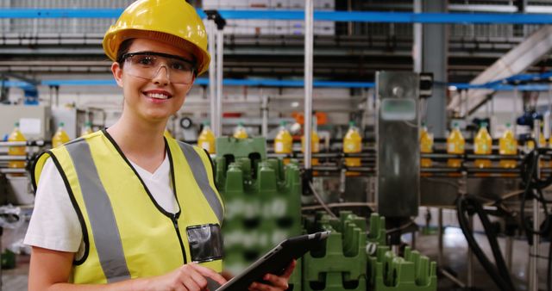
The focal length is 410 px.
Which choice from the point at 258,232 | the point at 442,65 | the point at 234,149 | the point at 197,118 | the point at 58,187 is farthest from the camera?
the point at 197,118

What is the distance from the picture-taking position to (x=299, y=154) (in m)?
4.15

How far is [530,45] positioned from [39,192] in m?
6.62

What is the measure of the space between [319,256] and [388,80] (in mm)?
1717

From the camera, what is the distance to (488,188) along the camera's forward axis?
3.83 meters

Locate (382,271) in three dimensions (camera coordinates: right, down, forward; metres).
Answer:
(0.49, 0.59, 1.90)

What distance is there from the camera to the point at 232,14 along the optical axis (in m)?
3.80

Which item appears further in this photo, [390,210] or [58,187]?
[390,210]

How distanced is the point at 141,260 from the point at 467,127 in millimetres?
6880

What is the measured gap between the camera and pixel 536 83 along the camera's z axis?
10.5 m

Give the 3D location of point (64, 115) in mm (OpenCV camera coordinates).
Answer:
(-3103, -436, 6020)

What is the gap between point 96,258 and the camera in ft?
2.93

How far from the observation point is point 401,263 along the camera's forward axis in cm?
180

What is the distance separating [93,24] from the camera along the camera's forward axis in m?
9.58

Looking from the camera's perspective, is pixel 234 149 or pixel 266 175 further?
pixel 234 149

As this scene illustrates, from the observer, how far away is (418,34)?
222 inches

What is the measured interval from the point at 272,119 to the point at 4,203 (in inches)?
184

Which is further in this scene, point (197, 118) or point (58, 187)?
point (197, 118)

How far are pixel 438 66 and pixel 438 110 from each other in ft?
1.97

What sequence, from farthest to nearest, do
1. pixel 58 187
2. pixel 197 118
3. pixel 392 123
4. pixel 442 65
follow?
1. pixel 197 118
2. pixel 442 65
3. pixel 392 123
4. pixel 58 187

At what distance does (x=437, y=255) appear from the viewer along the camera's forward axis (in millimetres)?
5359

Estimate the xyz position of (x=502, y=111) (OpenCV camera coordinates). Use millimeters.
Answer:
(6261, -942, 11359)

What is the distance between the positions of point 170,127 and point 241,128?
2793 mm
